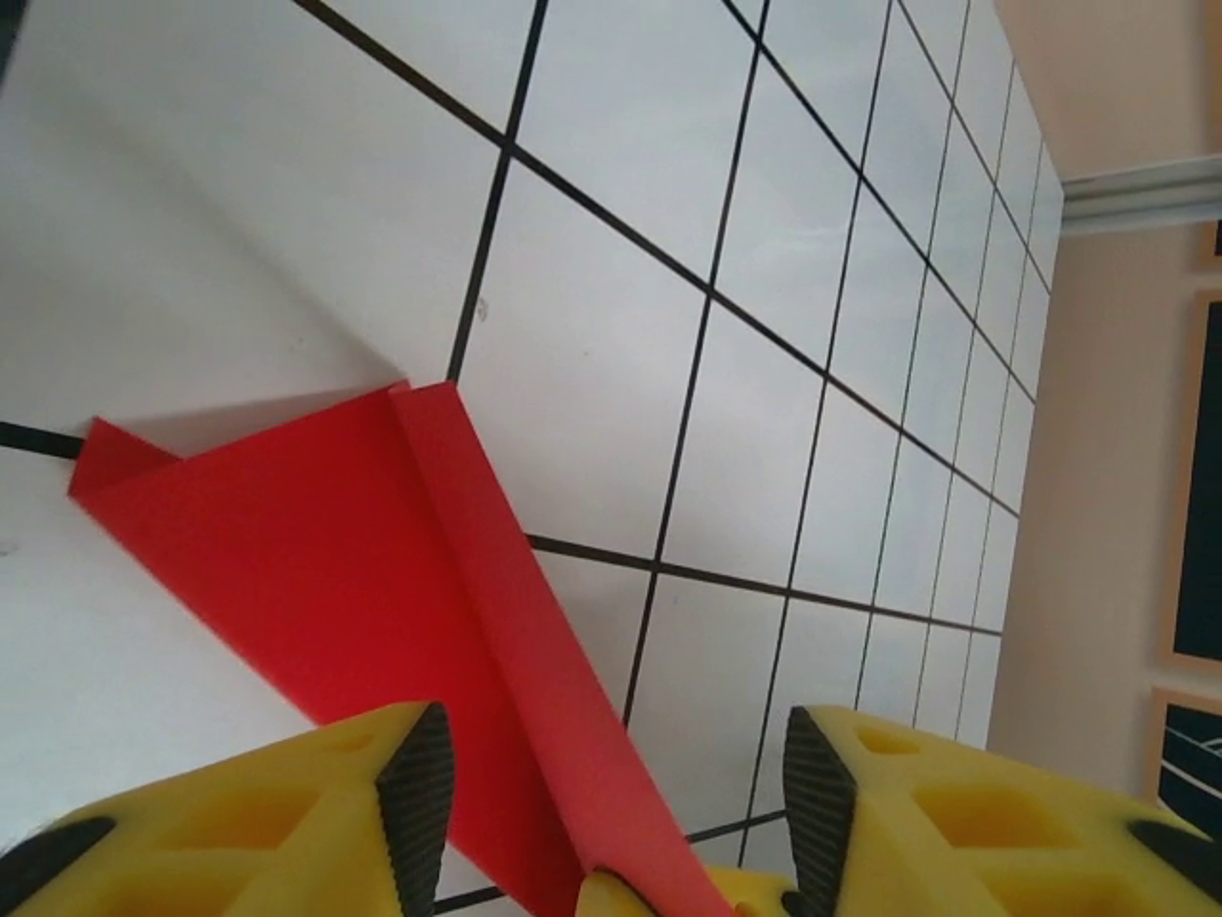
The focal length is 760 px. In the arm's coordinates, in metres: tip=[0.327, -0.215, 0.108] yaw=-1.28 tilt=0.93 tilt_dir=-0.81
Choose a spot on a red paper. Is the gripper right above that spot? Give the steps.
Red paper: at (346, 543)
Where the gripper would land: (254, 599)
Offset right in the picture ≈ 0.021 m
Offset up in the picture ≈ 0.009 m
Picture right, in the arm's axes = (cos(yaw), sin(yaw)) = (cos(-1.28), sin(-1.28)) = (0.287, -0.958)
Picture up, in the arm's axes = (-sin(yaw), cos(yaw)) = (0.958, 0.287)
Move = offset right · picture right + offset up · picture up = 0.021 · (0.287, -0.958) + 0.009 · (0.958, 0.287) = (0.015, -0.018) m
New position = tip + move = (0.327, -0.215) + (0.015, -0.018) = (0.342, -0.233) m
Distance to move = √(0.015² + (-0.018)²) = 0.023 m
Lined up (within 0.02 m)? 0.023 ≥ 0.02, so no
